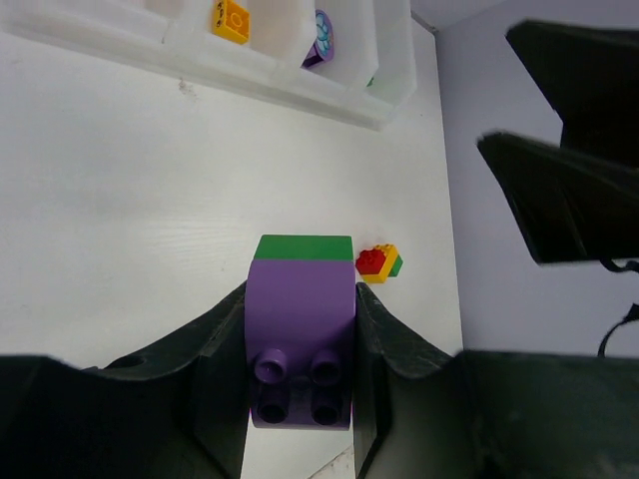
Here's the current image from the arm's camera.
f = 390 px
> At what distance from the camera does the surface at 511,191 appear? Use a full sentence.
The surface at 511,191 is at a depth of 18.0 cm.
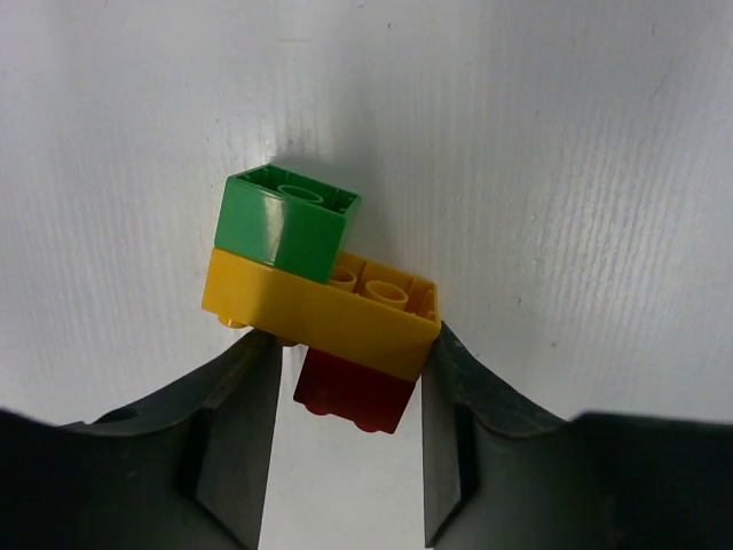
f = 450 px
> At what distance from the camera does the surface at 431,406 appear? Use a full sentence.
The surface at 431,406 is at a depth of 10.6 cm.
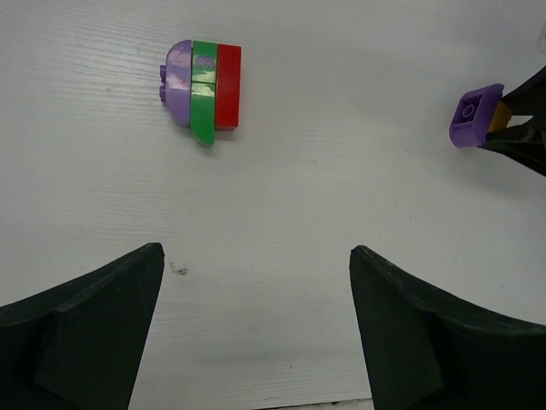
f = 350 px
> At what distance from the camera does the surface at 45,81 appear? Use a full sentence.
The surface at 45,81 is at a depth of 27.5 cm.
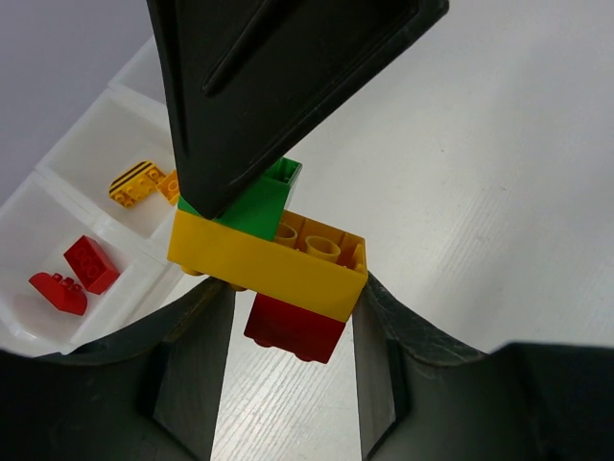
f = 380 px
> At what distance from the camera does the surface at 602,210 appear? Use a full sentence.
The surface at 602,210 is at a depth of 31.1 cm.
